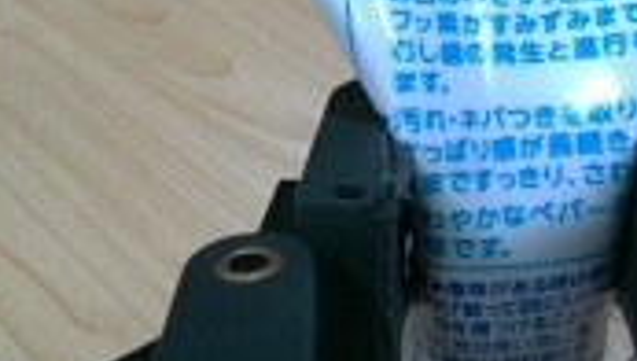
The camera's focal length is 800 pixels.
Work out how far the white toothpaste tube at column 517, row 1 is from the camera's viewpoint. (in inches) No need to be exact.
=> The depth is 3 in.
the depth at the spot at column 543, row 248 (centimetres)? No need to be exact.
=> The depth is 9 cm.
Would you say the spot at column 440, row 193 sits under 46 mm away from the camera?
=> no
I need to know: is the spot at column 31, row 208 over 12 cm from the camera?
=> yes
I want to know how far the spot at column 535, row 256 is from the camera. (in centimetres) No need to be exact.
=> 9 cm, roughly.
